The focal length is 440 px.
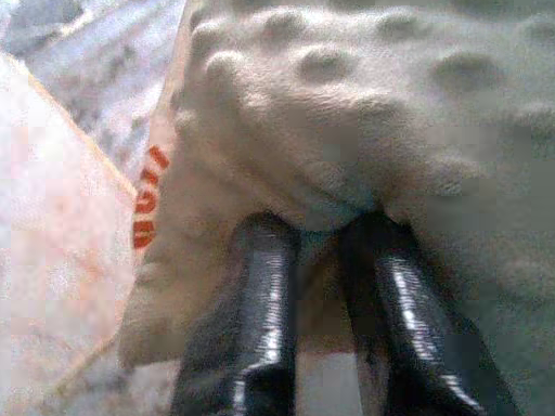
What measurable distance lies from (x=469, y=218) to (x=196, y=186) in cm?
6.2

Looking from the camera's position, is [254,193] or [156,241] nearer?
[254,193]

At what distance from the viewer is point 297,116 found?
85 mm

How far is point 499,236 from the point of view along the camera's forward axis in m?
0.075

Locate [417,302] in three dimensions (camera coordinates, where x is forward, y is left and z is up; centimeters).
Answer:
(6.6, -2.1, -1.4)

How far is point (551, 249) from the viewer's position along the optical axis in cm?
7.3

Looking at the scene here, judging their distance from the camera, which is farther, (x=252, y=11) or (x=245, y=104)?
(x=252, y=11)

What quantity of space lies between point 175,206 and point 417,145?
0.062 m

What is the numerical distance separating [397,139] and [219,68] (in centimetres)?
4.5

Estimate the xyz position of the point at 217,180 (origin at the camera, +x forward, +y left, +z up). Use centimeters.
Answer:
(10.1, 1.4, 0.6)

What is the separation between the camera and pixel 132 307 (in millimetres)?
117

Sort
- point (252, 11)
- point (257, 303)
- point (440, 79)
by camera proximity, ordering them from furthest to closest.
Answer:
point (252, 11), point (440, 79), point (257, 303)

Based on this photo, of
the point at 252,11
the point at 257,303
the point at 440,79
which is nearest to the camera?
the point at 257,303

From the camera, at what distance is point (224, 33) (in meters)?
0.110

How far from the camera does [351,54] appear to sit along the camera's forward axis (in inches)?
3.64

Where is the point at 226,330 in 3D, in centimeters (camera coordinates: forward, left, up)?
(6.3, 0.7, -1.7)

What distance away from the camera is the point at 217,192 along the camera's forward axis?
10.2 cm

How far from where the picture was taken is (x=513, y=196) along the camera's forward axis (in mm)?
75

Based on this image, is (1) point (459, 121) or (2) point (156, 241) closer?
(1) point (459, 121)

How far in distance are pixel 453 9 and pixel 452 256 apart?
2.32 inches

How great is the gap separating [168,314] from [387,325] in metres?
0.064

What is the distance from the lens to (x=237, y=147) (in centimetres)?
9.5

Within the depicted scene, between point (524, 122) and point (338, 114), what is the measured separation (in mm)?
33
